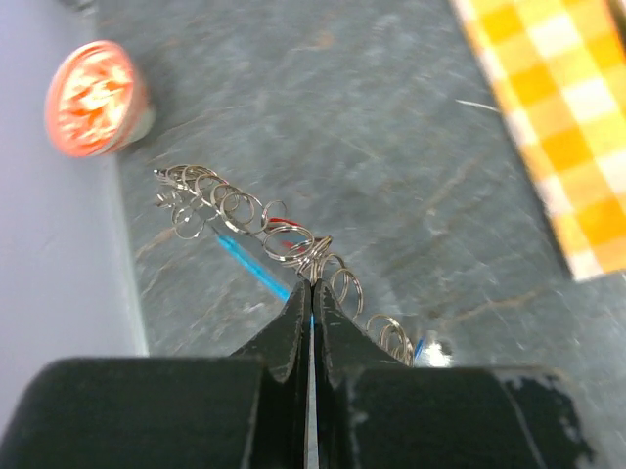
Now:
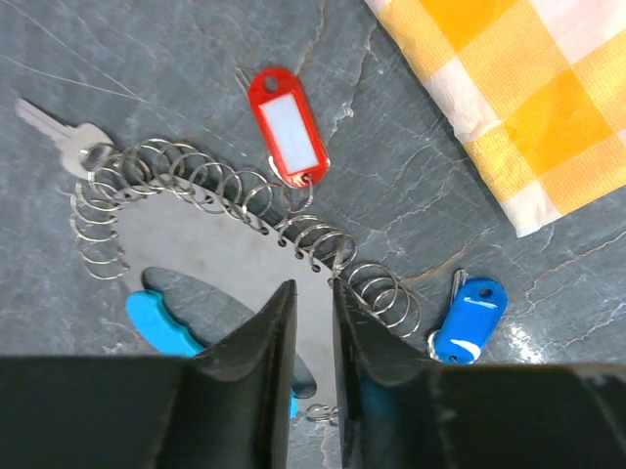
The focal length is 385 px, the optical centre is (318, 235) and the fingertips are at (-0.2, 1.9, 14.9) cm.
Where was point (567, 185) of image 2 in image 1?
[608, 255]
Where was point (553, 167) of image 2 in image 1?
[600, 243]
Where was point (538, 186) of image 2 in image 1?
[591, 252]
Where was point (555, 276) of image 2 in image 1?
[594, 324]
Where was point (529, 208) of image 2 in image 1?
[584, 265]
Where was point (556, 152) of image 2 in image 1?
[604, 235]
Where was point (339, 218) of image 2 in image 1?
[463, 250]
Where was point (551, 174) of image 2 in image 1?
[599, 247]
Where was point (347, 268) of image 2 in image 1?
[456, 284]
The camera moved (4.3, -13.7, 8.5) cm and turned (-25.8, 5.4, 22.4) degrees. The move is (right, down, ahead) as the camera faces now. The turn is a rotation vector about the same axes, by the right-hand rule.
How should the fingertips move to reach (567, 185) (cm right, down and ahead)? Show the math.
Match in image 1: (608, 255)
Lens distortion: small
Without the rotation = (608, 255) rotated by (25.8, -5.4, -22.4) degrees = (543, -38)
Shift in y = -38 - 185 = -223 px
Pixels from centre = -38 - 235 = -273 px
Depth = (focal length * move down - pixels from centre * move ahead) / shift = (385 * (-13.7) - (-273) * 8.5) / (-223) = (-5274.5 - (-2320.5)) / (-223) = -2954 / (-223) = 13.2 cm
Right of the camera ≈ 8.7 cm
Down from the camera ≈ -1.7 cm
From the fingertips = (right, down, depth) - fingertips = (8.7, -1.7, 13.2) - (-0.2, 1.9, 14.9) = (8.9, -3.6, -1.7) cm
Between the fingers? no
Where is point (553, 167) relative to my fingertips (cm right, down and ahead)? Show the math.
Match in image 1: (600, 243)
Lens distortion: small
Without the rotation = (600, 243) rotated by (25.8, -5.4, -22.4) degrees = (533, -50)
Shift in y = -50 - 167 = -217 px
Pixels from centre = -50 - 235 = -285 px
Depth = (focal length * move down - pixels from centre * move ahead) / shift = (385 * (-13.7) - (-285) * 8.5) / (-217) = (-5274.5 - (-2422.5)) / (-217) = -2852 / (-217) = 13.1 cm
Right of the camera = (x - centre x) * depth / focal length = (553 - 318) * 13.1 / 385 = 8.0 cm
Down from the camera = (y - centre y) * depth / focal length = (167 - 235) * 13.1 / 385 = -2.3 cm
From the fingertips = (right, down, depth) - fingertips = (8.0, -2.3, 13.1) - (-0.2, 1.9, 14.9) = (8.2, -4.2, -1.8) cm
Between the fingers? no
